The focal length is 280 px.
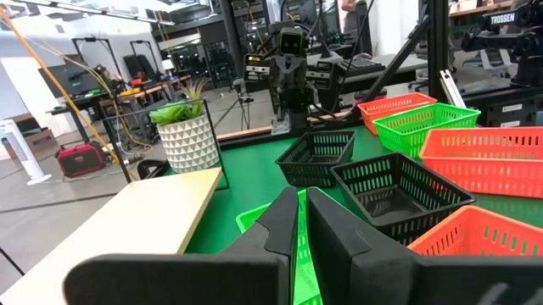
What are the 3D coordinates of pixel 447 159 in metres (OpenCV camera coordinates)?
(0.227, 0.006, 0.357)

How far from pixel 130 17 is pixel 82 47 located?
2.828 ft

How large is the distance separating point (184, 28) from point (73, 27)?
1637 millimetres

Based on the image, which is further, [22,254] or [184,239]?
[22,254]

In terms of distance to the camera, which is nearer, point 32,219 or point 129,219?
point 129,219

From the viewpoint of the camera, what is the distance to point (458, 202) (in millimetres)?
296

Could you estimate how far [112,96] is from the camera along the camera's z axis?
12.642ft

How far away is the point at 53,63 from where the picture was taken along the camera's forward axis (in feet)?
13.134

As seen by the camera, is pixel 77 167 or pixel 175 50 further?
pixel 175 50

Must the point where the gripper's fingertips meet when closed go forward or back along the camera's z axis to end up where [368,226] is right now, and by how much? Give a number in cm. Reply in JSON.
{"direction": "back", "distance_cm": 3.7}

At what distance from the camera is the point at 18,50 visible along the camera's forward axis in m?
3.894

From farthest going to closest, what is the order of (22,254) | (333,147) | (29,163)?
(29,163), (22,254), (333,147)

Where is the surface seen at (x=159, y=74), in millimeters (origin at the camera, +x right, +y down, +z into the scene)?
(-1937, -1376, 4646)

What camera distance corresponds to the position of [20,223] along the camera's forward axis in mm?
2647

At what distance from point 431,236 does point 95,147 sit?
14.391 ft

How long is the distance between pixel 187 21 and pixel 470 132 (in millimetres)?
5003

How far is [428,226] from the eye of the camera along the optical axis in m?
0.285

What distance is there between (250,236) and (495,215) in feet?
0.882

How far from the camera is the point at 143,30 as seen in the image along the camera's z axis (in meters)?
4.573

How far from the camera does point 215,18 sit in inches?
177.18

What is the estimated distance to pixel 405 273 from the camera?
38mm

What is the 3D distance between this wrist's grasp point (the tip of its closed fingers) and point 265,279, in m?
0.075

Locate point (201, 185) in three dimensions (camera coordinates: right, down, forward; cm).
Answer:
(-12.4, 5.3, 47.0)

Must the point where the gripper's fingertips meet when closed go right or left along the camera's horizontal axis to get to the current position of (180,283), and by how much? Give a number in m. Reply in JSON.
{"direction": "left", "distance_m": 0.022}

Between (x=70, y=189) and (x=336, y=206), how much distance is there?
4034 mm

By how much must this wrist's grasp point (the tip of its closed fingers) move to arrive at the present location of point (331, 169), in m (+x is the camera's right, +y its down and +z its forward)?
(0.075, 0.003, 0.298)

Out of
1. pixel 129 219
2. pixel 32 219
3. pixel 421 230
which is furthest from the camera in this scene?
pixel 32 219
